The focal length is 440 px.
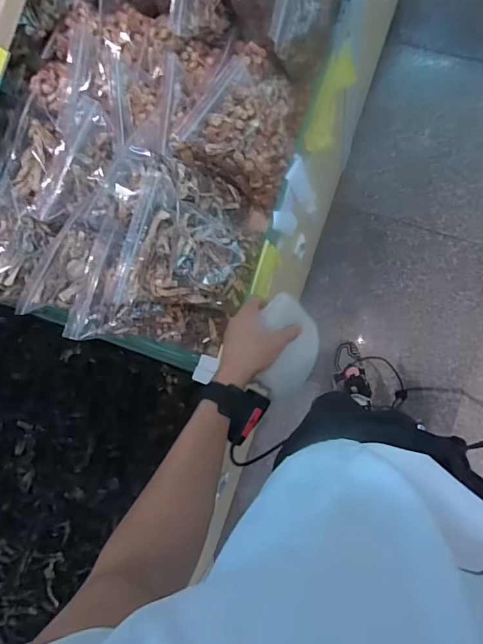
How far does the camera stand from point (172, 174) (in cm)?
69.4

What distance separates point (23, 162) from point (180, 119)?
261 mm

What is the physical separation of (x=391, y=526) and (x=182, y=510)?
220 millimetres

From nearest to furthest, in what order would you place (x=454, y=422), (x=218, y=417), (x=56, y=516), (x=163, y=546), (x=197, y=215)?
(x=163, y=546)
(x=218, y=417)
(x=197, y=215)
(x=56, y=516)
(x=454, y=422)

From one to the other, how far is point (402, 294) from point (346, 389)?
37.6cm

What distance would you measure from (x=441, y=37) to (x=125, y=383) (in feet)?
5.094

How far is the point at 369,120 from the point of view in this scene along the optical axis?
144.7 centimetres

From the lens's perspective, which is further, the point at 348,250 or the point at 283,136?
the point at 348,250

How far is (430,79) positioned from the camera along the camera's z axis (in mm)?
1445

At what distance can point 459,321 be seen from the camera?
1.406m

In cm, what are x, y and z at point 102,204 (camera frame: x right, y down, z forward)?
(-20.8, -17.8, 68.7)

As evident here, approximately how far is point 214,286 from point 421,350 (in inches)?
38.82

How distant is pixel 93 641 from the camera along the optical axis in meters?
0.200

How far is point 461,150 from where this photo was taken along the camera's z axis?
1.413 m

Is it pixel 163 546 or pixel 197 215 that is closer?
pixel 163 546

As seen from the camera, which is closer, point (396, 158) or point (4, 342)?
point (4, 342)

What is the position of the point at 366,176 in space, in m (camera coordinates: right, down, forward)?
(0.423, -0.490, 1.461)

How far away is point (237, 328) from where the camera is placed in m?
0.571

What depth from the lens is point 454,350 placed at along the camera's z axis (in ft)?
4.632

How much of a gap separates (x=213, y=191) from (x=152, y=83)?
196mm

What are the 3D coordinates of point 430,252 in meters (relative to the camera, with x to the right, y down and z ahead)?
(0.632, -0.234, 1.436)

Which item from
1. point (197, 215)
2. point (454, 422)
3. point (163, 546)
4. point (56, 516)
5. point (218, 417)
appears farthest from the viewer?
point (454, 422)

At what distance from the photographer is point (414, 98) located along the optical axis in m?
1.435
